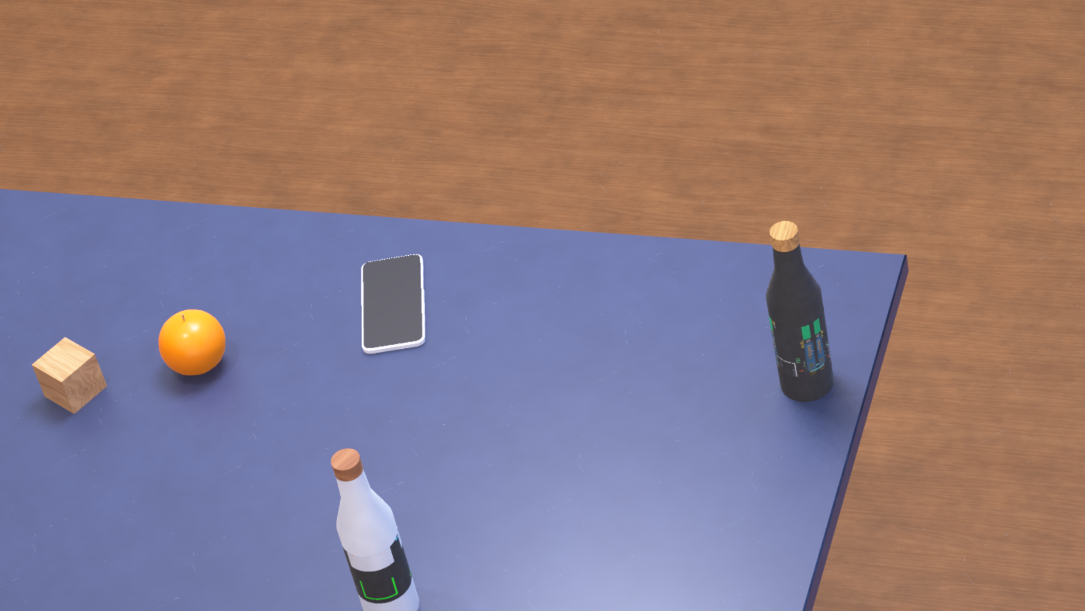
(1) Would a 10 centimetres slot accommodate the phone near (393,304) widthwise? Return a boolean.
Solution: true
